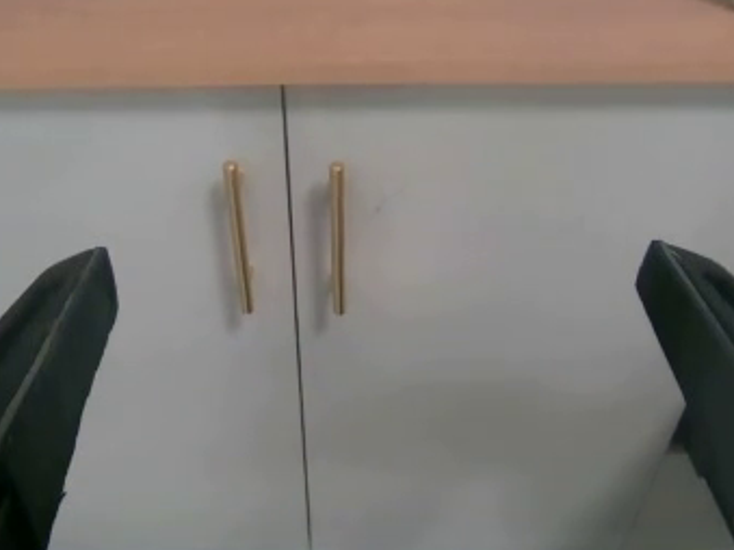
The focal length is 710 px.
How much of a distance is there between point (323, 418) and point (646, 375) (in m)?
0.336

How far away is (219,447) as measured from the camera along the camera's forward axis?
772mm

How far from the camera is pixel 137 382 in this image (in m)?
0.704

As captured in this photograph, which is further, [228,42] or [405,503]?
[405,503]

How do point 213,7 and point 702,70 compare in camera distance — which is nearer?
point 702,70

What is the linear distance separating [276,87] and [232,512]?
1.818 ft

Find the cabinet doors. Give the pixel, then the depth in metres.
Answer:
[286,315], 0.657 metres

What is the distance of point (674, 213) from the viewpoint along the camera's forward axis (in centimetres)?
60.5

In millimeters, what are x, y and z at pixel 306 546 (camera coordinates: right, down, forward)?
(-80, 359, 904)

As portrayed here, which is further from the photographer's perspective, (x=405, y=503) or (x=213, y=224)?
(x=405, y=503)

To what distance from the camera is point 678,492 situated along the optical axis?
0.843 metres

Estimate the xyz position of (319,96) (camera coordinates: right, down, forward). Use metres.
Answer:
(-0.036, -0.131, 0.526)

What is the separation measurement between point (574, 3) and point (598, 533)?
643 millimetres

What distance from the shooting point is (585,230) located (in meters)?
0.611

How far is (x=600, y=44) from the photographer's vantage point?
1.822ft

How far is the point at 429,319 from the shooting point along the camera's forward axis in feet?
2.187

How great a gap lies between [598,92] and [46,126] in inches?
16.47

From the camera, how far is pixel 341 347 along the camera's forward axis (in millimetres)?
685
